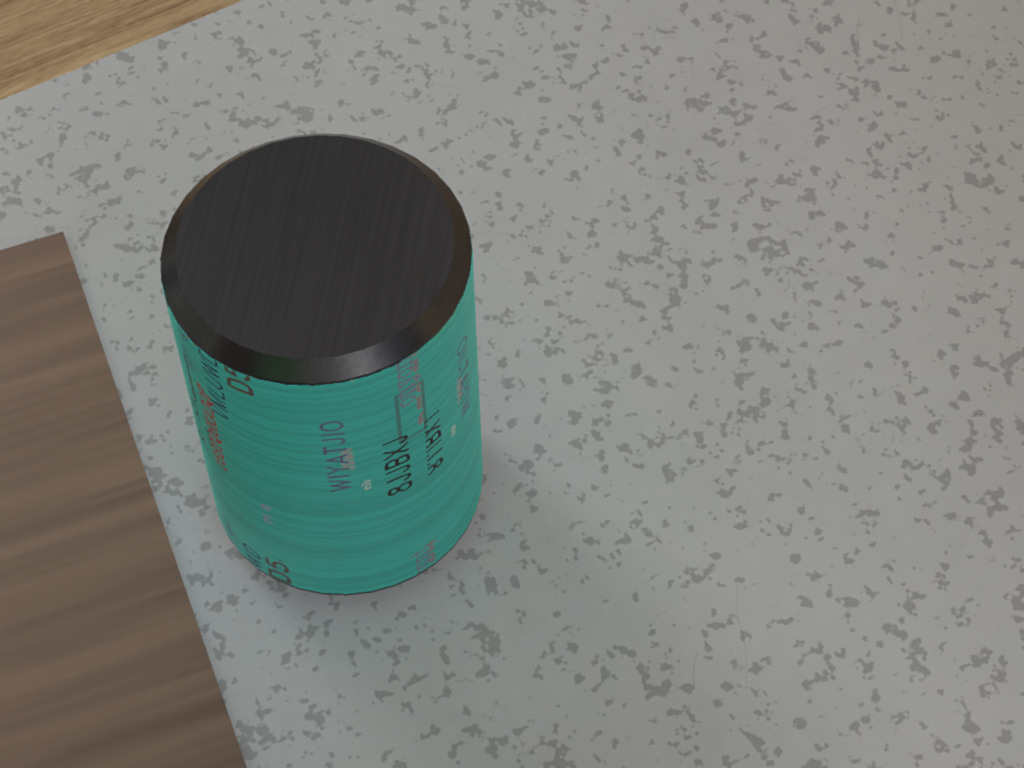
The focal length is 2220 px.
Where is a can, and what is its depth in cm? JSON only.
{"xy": [330, 358], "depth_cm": 50.6}
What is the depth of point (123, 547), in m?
0.603
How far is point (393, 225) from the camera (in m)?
0.527
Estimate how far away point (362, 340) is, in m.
0.508
